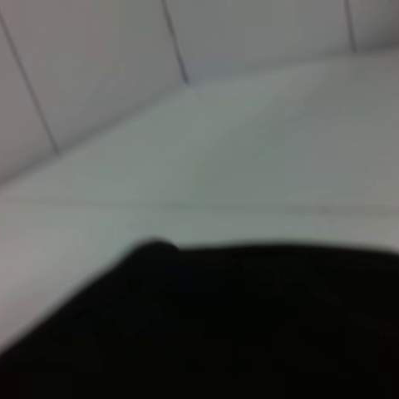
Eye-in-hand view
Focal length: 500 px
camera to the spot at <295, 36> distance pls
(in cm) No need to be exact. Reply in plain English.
The range from the camera to the spot at <295, 36> is 103 centimeters.
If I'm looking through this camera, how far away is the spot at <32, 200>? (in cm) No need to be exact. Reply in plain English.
From the look of it, the spot at <32, 200> is 82 centimeters from the camera.
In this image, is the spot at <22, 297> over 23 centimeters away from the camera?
Yes
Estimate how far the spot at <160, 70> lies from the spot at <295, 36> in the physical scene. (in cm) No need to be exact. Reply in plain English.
The real-world distance between the spot at <295, 36> and the spot at <160, 70> is approximately 31 centimeters.
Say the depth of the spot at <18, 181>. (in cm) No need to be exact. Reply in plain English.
The photo places the spot at <18, 181> at a depth of 93 centimeters.
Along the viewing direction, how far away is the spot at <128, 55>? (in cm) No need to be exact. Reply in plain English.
Measured from the camera, the spot at <128, 55> is 109 centimeters away.
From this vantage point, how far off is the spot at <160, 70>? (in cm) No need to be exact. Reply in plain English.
The spot at <160, 70> appears at a camera distance of 115 centimeters.
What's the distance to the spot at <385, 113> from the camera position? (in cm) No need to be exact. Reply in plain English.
From where the picture was taken, the spot at <385, 113> is about 71 centimeters away.
